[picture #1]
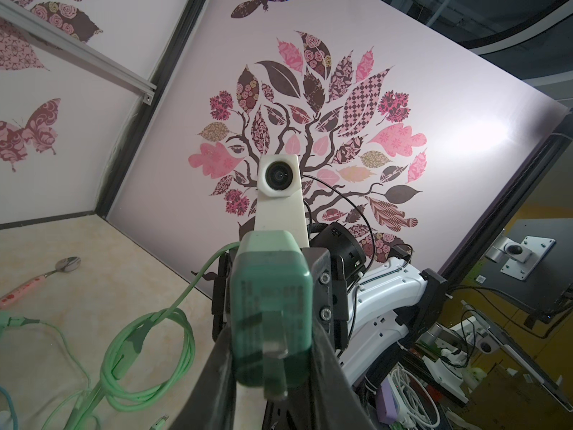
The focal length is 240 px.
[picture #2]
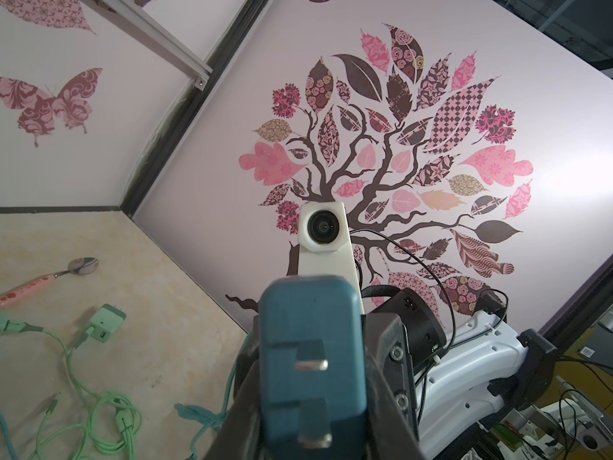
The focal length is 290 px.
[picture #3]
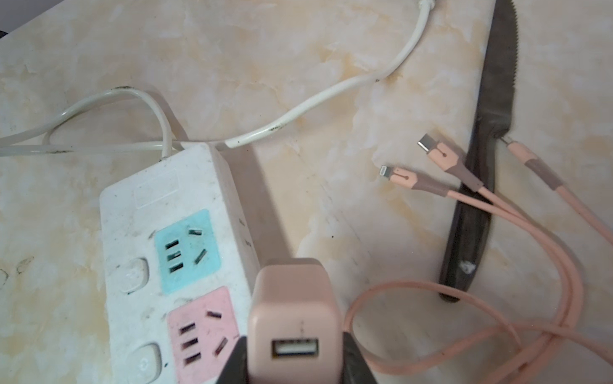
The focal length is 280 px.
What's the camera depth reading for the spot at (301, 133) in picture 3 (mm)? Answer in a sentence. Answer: The scene depth at the spot at (301, 133) in picture 3 is 200 mm.
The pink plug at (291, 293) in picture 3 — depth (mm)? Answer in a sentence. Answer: The distance between the lens and the pink plug at (291, 293) in picture 3 is 81 mm.
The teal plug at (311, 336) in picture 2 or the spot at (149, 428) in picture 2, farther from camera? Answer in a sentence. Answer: Out of the teal plug at (311, 336) in picture 2 and the spot at (149, 428) in picture 2, the one further from the camera is the spot at (149, 428) in picture 2.
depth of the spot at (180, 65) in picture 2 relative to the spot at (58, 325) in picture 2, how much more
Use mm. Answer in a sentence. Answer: Measured from the camera, the spot at (180, 65) in picture 2 sits behind the spot at (58, 325) in picture 2 by 268 mm.
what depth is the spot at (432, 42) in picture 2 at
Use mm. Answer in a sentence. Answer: The estimated depth of the spot at (432, 42) in picture 2 from the camera is 689 mm.
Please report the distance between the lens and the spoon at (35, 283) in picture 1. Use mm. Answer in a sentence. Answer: The scene depth at the spoon at (35, 283) in picture 1 is 441 mm.
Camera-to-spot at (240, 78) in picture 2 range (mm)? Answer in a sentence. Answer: The depth of the spot at (240, 78) in picture 2 is 793 mm.
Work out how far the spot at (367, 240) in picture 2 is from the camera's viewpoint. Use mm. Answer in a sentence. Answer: The distance from the camera to the spot at (367, 240) in picture 2 is 756 mm.
